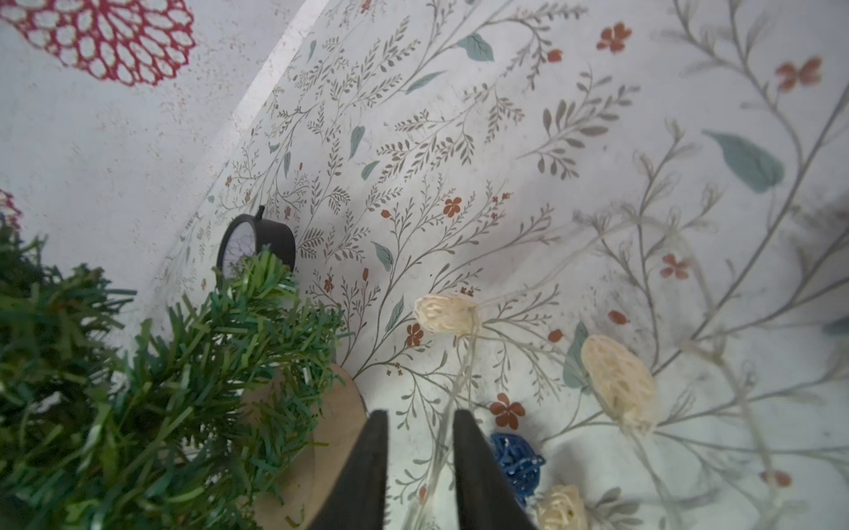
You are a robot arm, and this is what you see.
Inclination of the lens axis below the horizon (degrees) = 55
